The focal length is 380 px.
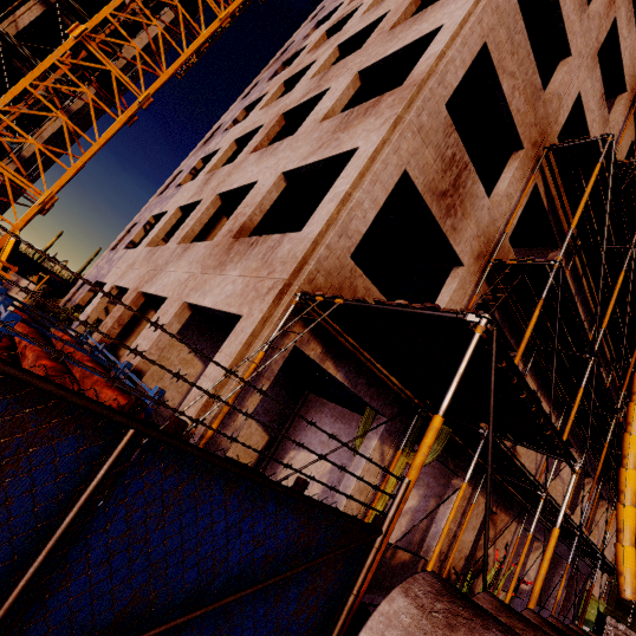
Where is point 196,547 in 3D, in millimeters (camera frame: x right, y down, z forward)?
(-590, 1134, 1889)

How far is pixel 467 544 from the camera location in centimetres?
1041

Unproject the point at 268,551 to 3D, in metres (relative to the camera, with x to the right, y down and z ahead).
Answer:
(-0.27, 1.33, 2.16)

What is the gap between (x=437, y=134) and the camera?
7.60 metres

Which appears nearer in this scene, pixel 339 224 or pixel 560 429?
pixel 339 224

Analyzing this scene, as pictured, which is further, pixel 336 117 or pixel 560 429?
pixel 560 429

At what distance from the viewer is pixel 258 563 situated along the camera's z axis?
2.12 meters

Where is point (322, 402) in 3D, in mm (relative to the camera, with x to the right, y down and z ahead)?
(221, 3505, 15629)

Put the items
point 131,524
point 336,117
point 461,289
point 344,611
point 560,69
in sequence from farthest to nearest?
point 560,69
point 336,117
point 461,289
point 344,611
point 131,524

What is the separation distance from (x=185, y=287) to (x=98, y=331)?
7.90m

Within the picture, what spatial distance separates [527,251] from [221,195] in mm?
10904

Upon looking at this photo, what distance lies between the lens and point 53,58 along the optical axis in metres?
12.7

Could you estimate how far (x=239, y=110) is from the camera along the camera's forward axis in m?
21.7

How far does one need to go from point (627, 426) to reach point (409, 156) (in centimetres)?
1034

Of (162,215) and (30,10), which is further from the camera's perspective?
(30,10)

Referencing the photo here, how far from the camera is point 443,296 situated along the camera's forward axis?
8.63 metres

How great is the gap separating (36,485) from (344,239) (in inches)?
219

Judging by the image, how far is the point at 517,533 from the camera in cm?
1251

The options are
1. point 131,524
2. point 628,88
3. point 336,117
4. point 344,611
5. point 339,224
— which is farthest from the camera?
point 628,88

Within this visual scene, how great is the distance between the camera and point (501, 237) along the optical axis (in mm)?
9232

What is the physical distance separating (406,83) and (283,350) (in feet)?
21.4

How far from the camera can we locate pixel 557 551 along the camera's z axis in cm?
1540

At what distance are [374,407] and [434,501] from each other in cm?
507
